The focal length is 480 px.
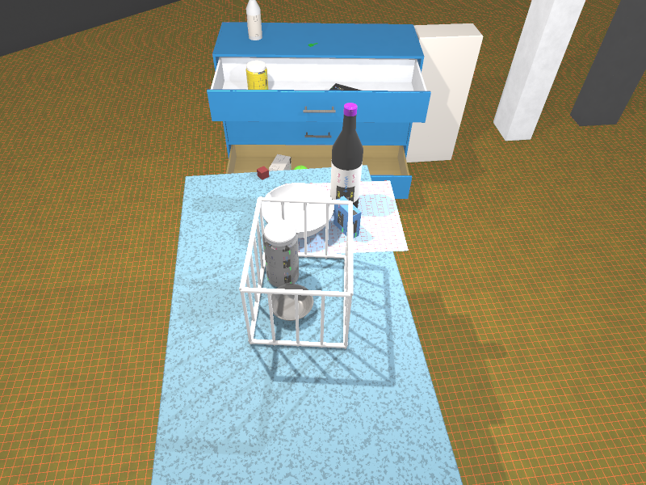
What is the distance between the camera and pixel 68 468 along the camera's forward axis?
5.176 ft

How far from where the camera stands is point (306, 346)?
996 mm

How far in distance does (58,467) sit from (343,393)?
120.0 cm

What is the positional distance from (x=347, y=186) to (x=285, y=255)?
0.28 metres

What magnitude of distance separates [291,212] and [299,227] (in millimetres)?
58

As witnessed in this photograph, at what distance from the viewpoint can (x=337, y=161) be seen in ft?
3.79

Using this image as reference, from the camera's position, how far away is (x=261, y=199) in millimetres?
1036

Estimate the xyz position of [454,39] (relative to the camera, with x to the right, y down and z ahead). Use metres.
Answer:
(0.607, -0.939, 2.227)

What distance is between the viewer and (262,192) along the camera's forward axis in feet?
4.36

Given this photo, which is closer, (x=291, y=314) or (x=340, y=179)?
(x=291, y=314)

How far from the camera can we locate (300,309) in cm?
106.0

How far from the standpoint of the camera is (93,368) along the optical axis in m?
1.82

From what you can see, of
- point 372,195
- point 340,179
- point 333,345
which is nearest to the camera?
point 333,345

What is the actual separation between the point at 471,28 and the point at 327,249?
1.68 metres

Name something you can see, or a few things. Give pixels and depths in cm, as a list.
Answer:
- box [342,217]: 119.4 cm
- jar [281,252]: 101.1 cm
- bowl [297,208]: 127.6 cm

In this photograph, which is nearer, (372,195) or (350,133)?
(350,133)

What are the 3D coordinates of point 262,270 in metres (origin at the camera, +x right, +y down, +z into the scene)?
(-0.141, 0.065, 1.125)

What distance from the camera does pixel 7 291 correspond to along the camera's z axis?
206.3cm
